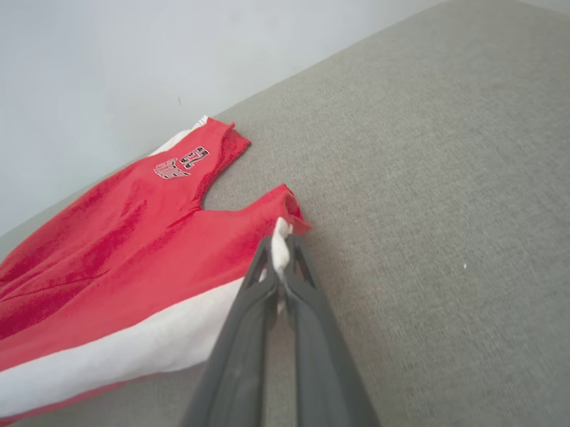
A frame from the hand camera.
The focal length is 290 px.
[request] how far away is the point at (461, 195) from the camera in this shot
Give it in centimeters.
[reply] Approximately 18.4 centimeters.
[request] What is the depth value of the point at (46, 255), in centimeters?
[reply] I'd say 29.9 centimeters.
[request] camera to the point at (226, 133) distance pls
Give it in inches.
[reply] Around 13.3 inches.
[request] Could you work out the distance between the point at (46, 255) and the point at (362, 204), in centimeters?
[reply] 32.1 centimeters
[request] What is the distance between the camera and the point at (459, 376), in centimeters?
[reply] Approximately 12.9 centimeters.
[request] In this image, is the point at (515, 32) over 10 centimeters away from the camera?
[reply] Yes.
